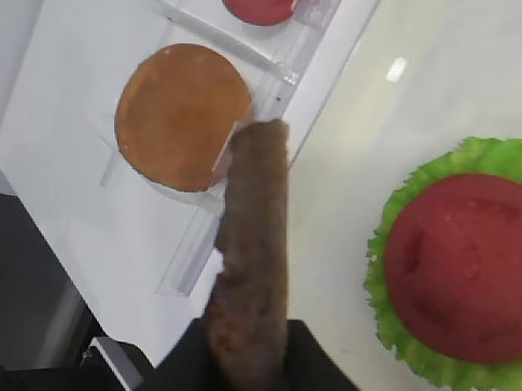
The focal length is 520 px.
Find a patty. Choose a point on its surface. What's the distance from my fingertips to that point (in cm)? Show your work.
Where the fingertips would meet: at (252, 347), depth ≈ 12.2 cm
Patty: at (254, 245), depth ≈ 10.2 cm
Forward = object depth - fingertip depth = 10.2 - 12.2 = -2.0 cm
Right of the fingertips ≈ 0.0 cm
Down from the fingertips ≈ -2.4 cm
Straight-line distance = √(forward² + right² + down²) = √((-2.0)² + 0.0² + (-2.4)²) = 3.1 cm
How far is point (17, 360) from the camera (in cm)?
63.6
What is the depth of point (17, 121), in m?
0.682
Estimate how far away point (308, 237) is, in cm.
33.3
